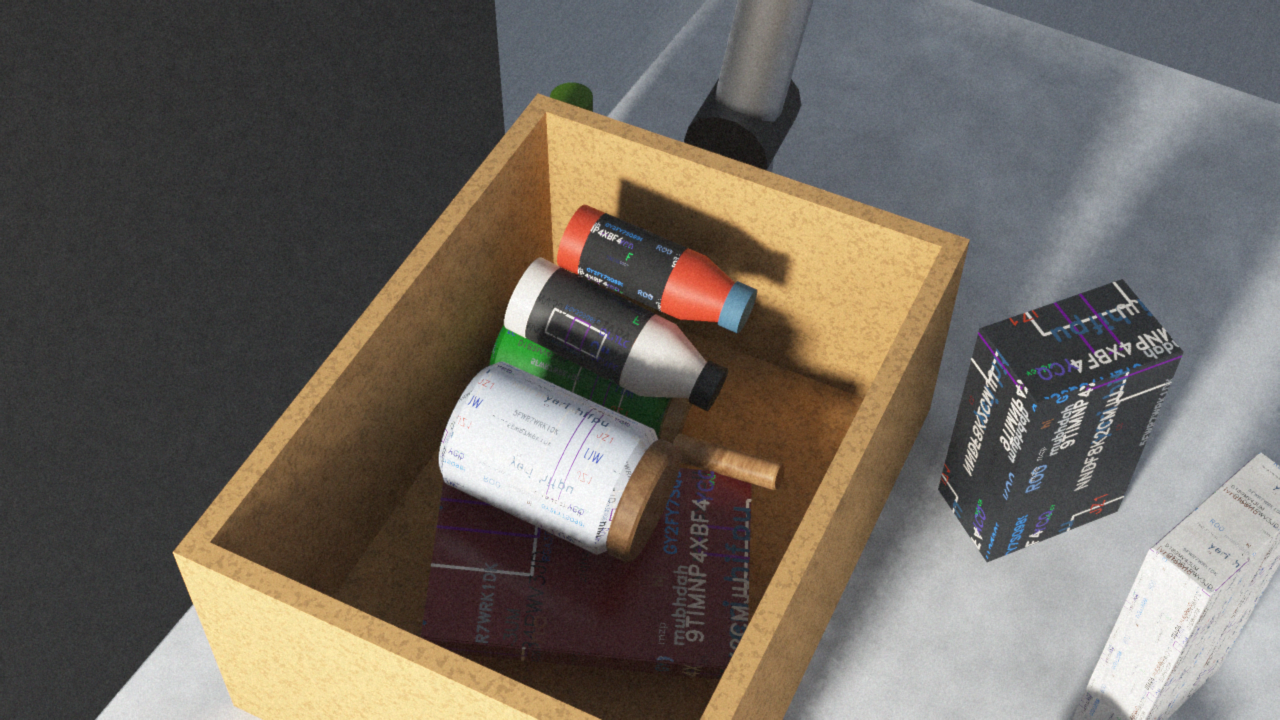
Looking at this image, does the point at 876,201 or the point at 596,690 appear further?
the point at 876,201

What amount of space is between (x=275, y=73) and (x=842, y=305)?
24.24 inches

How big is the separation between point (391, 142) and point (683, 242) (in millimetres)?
641

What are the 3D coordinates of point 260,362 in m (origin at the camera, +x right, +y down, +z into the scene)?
(-0.372, 0.002, 1.593)

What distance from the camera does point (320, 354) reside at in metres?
1.694

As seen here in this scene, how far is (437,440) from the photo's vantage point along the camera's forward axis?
1092 millimetres

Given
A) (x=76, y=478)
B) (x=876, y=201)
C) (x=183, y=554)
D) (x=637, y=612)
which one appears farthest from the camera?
(x=76, y=478)

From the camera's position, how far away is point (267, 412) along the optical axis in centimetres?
164.3

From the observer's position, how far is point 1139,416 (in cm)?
98.2

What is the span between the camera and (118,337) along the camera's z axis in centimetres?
137.2

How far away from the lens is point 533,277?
1.019 m

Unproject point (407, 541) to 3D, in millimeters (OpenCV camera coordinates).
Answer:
(-150, 117, 1050)

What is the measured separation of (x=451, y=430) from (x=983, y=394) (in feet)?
1.043

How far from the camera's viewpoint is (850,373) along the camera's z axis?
43.89 inches

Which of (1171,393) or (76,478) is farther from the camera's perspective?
(76,478)

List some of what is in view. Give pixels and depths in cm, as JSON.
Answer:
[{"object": "box", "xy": [1055, 417], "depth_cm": 93.8}, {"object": "bottle", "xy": [652, 270], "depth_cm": 100.5}]

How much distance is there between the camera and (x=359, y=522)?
3.349ft

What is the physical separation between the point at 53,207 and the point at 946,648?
2.417 feet
